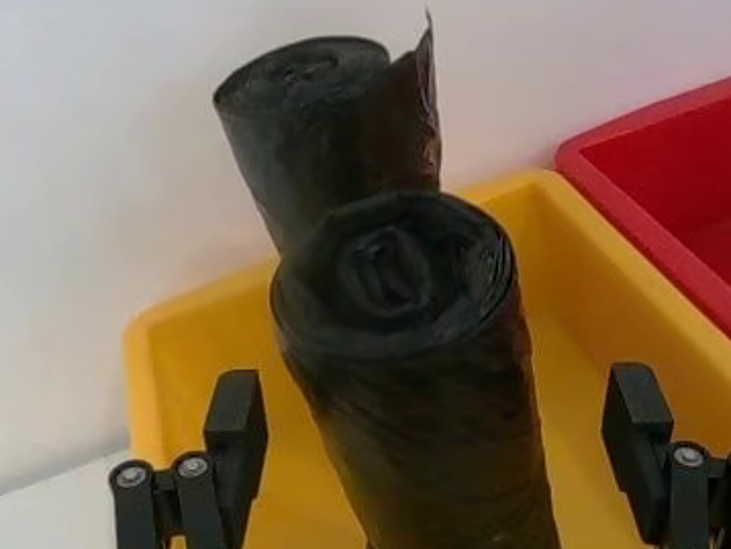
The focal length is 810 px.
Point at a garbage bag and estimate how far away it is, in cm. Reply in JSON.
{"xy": [329, 123], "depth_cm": 20.1}
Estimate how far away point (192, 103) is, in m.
0.279
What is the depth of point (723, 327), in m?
0.246
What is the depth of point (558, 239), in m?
0.323
